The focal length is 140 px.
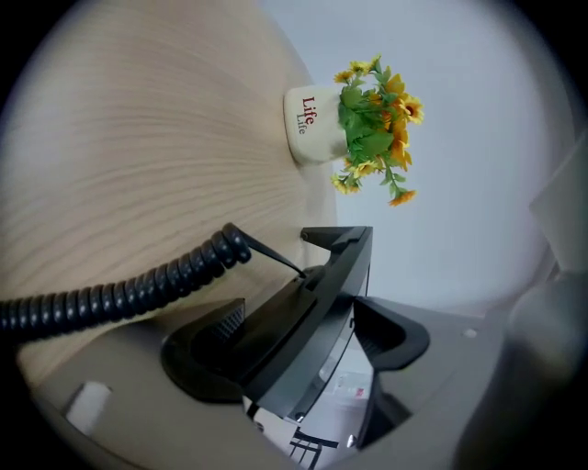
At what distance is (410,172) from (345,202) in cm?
29.6

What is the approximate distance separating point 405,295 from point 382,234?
0.431 metres

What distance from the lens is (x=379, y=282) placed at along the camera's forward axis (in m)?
0.672

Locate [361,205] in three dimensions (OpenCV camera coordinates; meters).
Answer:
(0.275, -0.121, 0.555)

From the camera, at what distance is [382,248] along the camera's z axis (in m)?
0.596

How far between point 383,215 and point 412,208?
12.8cm

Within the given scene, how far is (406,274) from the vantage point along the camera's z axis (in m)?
0.597

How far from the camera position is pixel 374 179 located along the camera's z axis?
49.8 cm

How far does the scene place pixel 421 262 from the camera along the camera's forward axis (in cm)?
54.6

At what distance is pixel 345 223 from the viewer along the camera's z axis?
0.608 metres

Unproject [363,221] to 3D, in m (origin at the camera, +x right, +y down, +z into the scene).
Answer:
(0.292, -0.052, 0.576)

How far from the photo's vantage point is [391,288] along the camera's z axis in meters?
0.659

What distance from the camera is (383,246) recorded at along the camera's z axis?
591 millimetres

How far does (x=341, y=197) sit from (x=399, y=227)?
0.291 metres

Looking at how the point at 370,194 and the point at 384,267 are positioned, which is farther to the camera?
the point at 384,267

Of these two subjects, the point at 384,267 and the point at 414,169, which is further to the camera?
the point at 384,267

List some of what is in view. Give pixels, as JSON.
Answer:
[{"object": "black coiled cord", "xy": [120, 295]}, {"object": "telephone", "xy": [316, 302]}, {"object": "table", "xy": [138, 148]}]
